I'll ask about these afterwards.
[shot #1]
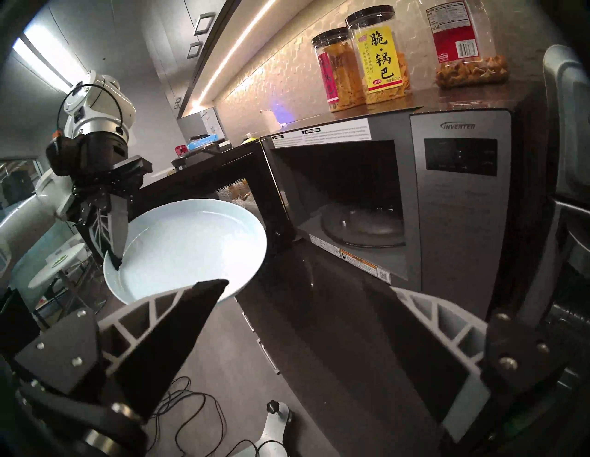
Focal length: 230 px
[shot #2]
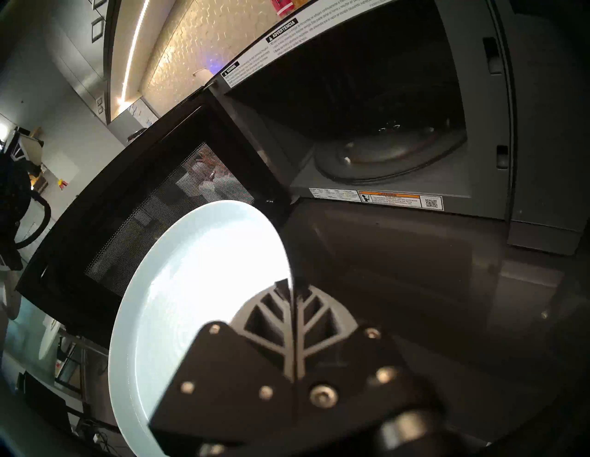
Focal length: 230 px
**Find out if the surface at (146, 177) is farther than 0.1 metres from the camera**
yep

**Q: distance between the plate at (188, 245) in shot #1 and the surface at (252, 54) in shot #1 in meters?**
1.08

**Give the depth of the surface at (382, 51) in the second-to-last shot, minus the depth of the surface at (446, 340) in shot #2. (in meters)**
0.14

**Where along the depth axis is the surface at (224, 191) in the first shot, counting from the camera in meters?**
0.51

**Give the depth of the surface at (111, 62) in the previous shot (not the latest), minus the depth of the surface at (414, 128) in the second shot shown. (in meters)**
2.39

